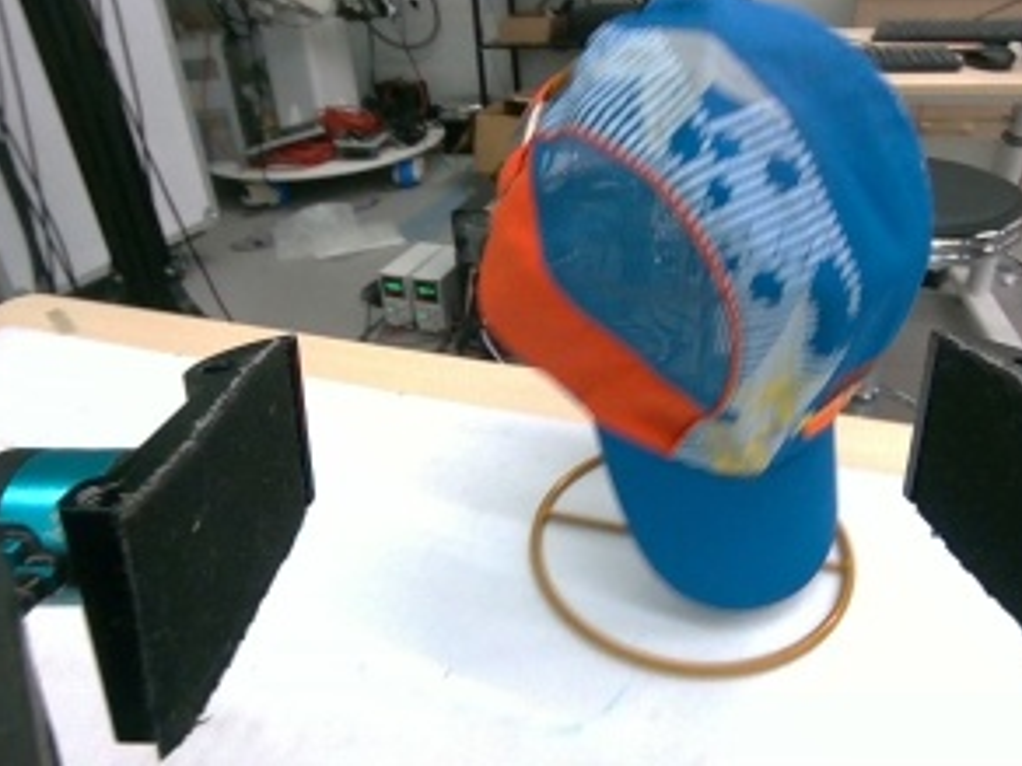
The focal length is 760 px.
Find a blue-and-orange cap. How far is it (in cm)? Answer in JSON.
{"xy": [715, 260], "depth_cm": 22.4}
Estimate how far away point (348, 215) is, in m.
2.615
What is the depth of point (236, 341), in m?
0.625
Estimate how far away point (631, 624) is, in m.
0.348
